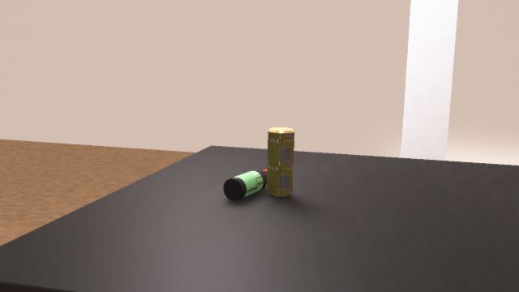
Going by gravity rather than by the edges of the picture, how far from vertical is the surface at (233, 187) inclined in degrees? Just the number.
0
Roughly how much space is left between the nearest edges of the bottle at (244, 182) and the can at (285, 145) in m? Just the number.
0.006
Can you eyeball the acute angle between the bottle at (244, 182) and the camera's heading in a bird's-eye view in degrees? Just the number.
28
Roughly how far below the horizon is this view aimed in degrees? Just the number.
9
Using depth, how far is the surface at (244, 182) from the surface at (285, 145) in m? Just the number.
0.108
